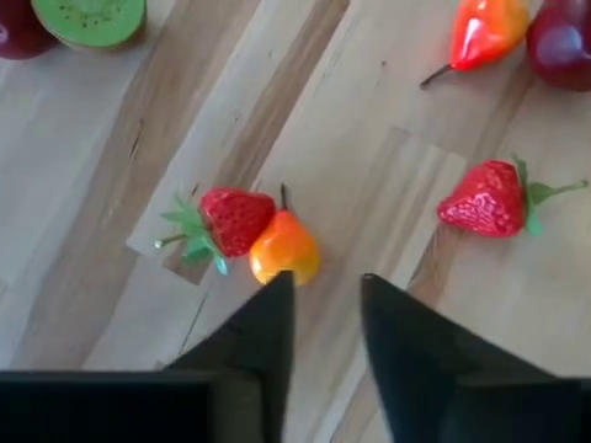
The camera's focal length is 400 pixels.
**Question:** Distance of the small orange fruit at pixel (x=285, y=251) from camera < 0.089m? Write 1 for yes and 0 for no.
**Answer:** 0

**Question:** distance from camera to the strawberry at pixel (x=230, y=220) in m?
**Answer:** 0.169m.

**Question:** I'd like the distance from the camera to pixel (x=382, y=149). (in m)
**Answer:** 0.195m.

